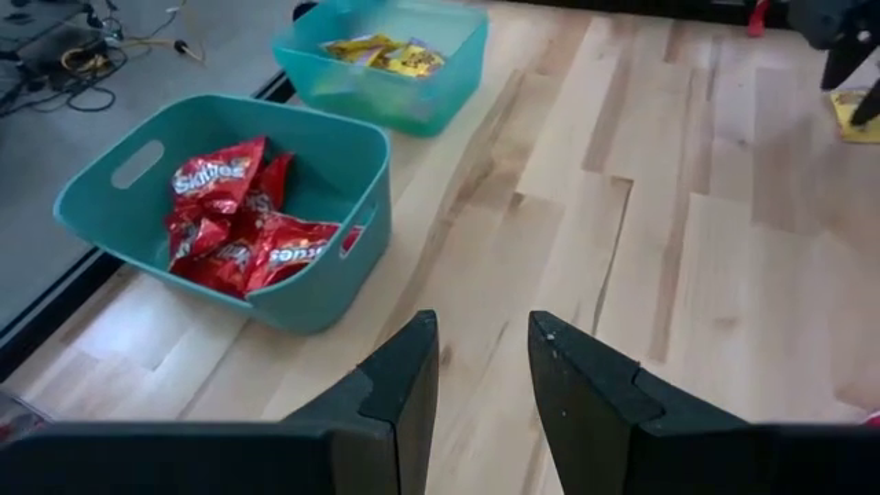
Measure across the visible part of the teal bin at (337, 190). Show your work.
Physical size: about 21.0 cm
Edges: (120, 142), (382, 250)
Size in the image = sqrt((382 - 120)^2 + (250 - 142)^2) = 283 px
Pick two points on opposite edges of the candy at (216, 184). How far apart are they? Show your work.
Physical size: about 6.7 cm
Edges: (175, 197), (256, 172)
Size in the image = sqrt((256 - 175)^2 + (197 - 172)^2) = 85 px
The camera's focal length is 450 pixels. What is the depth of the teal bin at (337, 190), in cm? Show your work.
Depth = focal length * physical size / size in the image = 450 * 21.0 / 283 = 33.4 cm
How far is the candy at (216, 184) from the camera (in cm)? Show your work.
Depth = focal length * physical size / size in the image = 450 * 6.7 / 85 = 35.5 cm
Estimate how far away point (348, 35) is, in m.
0.50
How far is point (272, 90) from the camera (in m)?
0.46
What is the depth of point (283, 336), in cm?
30.4
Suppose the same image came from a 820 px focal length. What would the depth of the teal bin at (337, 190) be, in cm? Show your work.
Depth = focal length * physical size / size in the image = 820 * 21.0 / 283 = 60.8 cm
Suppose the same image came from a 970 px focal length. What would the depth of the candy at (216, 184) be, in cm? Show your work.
Depth = focal length * physical size / size in the image = 970 * 6.7 / 85 = 76.5 cm
